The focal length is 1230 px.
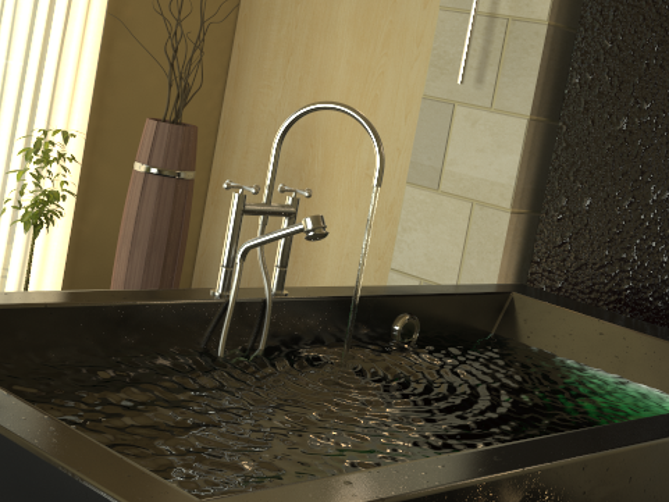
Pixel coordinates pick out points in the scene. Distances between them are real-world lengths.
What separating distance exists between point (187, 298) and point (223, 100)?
294cm

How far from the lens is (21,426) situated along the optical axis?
5.45 ft

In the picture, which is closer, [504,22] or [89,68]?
[504,22]

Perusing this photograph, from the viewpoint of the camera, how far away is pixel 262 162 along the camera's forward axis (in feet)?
17.3

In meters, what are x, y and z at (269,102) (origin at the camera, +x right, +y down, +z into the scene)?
(-0.28, -0.63, 5.25)

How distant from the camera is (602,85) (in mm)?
3770

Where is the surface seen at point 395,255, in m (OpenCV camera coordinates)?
(0.22, 0.01, 4.32)

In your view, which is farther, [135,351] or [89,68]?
[89,68]

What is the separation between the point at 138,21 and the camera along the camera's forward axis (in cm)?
504

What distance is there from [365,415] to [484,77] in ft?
6.37

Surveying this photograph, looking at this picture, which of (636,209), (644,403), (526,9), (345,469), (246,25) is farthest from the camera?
(246,25)

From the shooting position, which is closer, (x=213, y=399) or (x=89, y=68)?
(x=213, y=399)

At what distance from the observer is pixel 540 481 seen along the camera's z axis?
189 centimetres

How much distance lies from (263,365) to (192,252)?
2.95m

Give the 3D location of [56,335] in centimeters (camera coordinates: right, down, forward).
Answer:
(-53, 16, 239)

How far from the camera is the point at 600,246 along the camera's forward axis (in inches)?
149

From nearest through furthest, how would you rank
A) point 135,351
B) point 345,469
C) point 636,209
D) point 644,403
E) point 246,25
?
point 345,469
point 135,351
point 644,403
point 636,209
point 246,25

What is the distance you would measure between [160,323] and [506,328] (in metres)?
1.19

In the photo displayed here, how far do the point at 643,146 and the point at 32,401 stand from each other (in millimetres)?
2182

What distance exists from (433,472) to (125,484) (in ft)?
1.52

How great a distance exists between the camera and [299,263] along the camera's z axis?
5107mm

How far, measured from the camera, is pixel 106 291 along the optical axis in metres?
2.55

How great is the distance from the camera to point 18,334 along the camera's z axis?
2.33 metres
